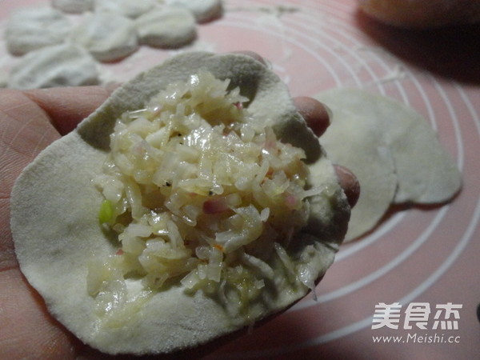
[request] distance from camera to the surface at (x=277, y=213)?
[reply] roughly 18.8 centimetres
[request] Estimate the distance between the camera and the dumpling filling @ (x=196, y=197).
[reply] roughly 18.2 centimetres
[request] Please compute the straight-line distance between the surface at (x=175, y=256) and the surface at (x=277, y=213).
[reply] roughly 3.0 centimetres
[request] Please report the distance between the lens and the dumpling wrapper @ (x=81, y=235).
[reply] roughly 19.1 centimetres
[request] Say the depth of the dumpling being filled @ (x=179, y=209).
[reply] roughly 18.3 centimetres
